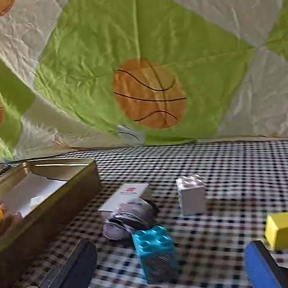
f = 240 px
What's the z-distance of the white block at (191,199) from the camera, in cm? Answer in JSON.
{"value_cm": 28.7}
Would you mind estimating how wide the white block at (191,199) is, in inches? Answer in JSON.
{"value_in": 1.3}
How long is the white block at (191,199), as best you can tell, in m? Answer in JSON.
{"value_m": 0.050}
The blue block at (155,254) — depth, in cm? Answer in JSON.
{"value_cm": 19.1}
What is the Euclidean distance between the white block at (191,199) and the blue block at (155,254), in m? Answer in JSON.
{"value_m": 0.110}
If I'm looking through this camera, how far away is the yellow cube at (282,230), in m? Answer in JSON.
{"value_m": 0.206}
